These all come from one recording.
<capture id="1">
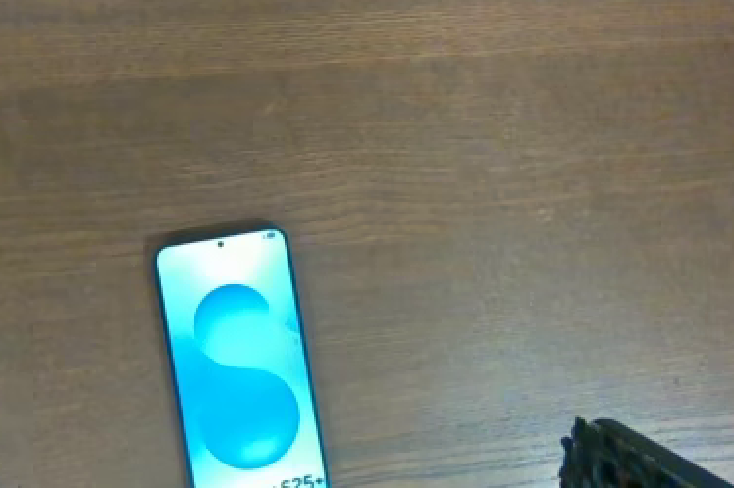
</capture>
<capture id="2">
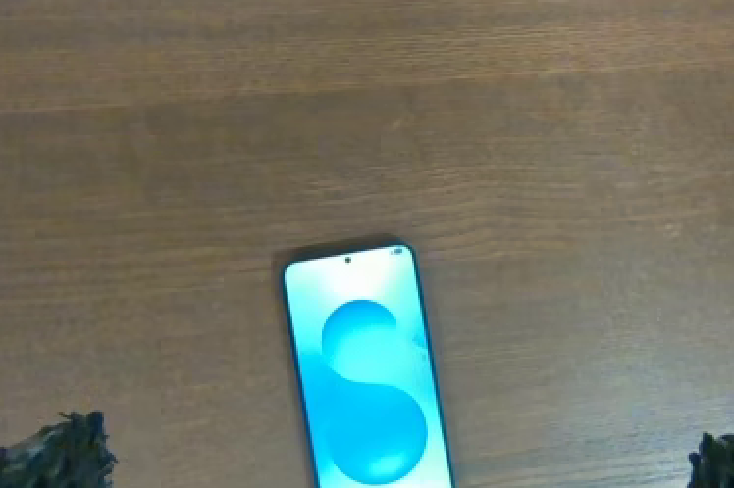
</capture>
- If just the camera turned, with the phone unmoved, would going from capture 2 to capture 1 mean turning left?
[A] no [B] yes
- [A] no
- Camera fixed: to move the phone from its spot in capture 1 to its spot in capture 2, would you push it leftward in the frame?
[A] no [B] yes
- [A] no
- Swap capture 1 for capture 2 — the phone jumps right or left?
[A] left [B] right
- [B] right
